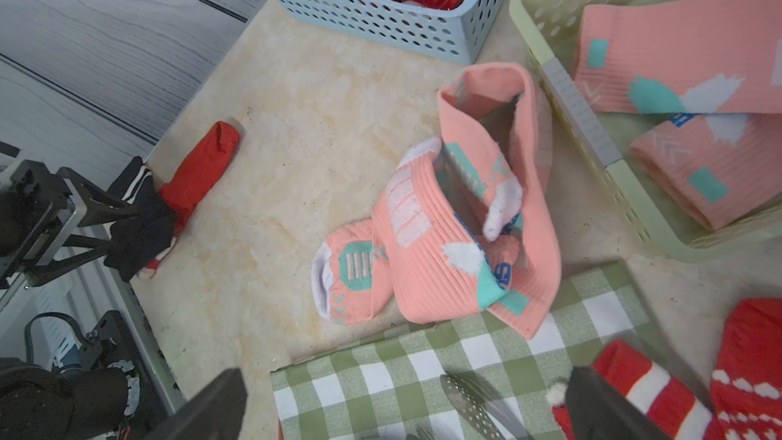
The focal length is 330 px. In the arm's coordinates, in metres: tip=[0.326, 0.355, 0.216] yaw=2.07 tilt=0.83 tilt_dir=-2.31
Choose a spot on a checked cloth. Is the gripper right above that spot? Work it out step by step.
Checked cloth: pixel (367, 390)
Spot straight below the gripper: (488, 329)
Offset right in the picture ≈ -0.108 m
Offset up in the picture ≈ -0.050 m
Picture right, in the arm's axes = (cos(yaw), sin(yaw)) = (cos(2.07), sin(2.07)) = (-0.479, 0.878)
Picture up, in the arm's axes = (-sin(yaw), cos(yaw)) = (-0.878, -0.479)
Move = offset right · picture right + offset up · picture up = -0.108 · (-0.479, 0.878) + (-0.050) · (-0.878, -0.479) = (0.096, -0.071) m
New position = tip + move = (0.326, 0.355) + (0.096, -0.071) = (0.422, 0.284) m
Length of the move = √(0.096² + (-0.071)²) = 0.119 m
Lined up (within 0.02 m)? 0.119 ≥ 0.02, so no
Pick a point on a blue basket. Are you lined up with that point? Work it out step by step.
Blue basket: pixel (442, 34)
Spot straight below the gripper: (488, 329)
Offset right in the picture ≈ -0.021 m
Offset up in the picture ≈ 0.233 m
Picture right, in the arm's axes = (cos(yaw), sin(yaw)) = (cos(2.07), sin(2.07)) = (-0.479, 0.878)
Picture up, in the arm's axes = (-sin(yaw), cos(yaw)) = (-0.878, -0.479)
Move = offset right · picture right + offset up · picture up = -0.021 · (-0.479, 0.878) + 0.233 · (-0.878, -0.479) = (-0.195, -0.130) m
New position = tip + move = (0.326, 0.355) + (-0.195, -0.130) = (0.131, 0.225) m
Length of the move = √((-0.195)² + (-0.130)²) = 0.234 m
Lined up (within 0.02 m)? 0.234 ≥ 0.02, so no
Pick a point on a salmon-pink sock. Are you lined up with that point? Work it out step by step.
Salmon-pink sock: pixel (775, 46)
Spot straight below the gripper: (488, 329)
Offset right in the picture ≈ 0.198 m
Offset up in the picture ≈ 0.167 m
Picture right, in the arm's axes = (cos(yaw), sin(yaw)) = (cos(2.07), sin(2.07)) = (-0.479, 0.878)
Picture up, in the arm's axes = (-sin(yaw), cos(yaw)) = (-0.878, -0.479)
Move = offset right · picture right + offset up · picture up = 0.198 · (-0.479, 0.878) + 0.167 · (-0.878, -0.479) = (-0.241, 0.094) m
New position = tip + move = (0.326, 0.355) + (-0.241, 0.094) = (0.085, 0.449) m
Length of the move = √((-0.241)² + 0.094²) = 0.259 m
Lined up (within 0.02 m)? 0.259 ≥ 0.02, so no
